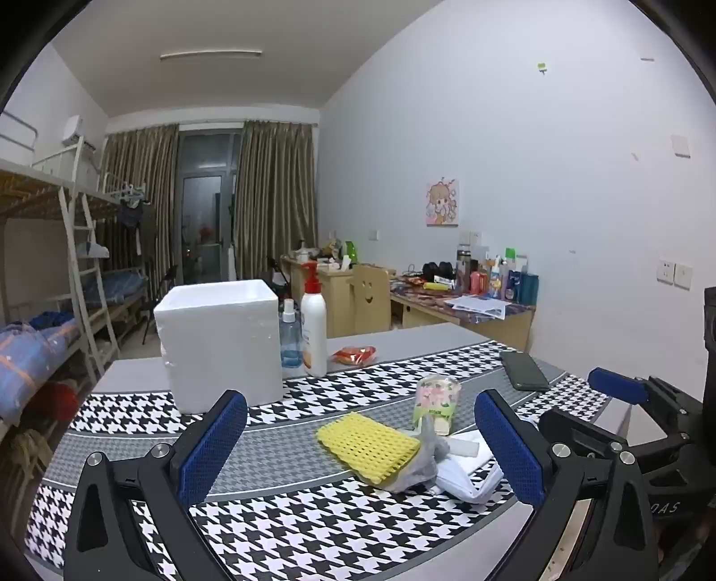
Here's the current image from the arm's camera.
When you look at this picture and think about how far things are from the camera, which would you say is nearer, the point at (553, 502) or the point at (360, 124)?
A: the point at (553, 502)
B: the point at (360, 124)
A
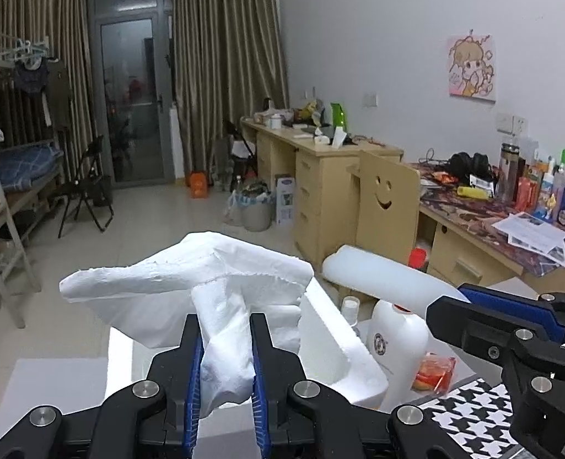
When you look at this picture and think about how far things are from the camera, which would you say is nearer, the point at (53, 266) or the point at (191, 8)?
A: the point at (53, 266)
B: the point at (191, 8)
A
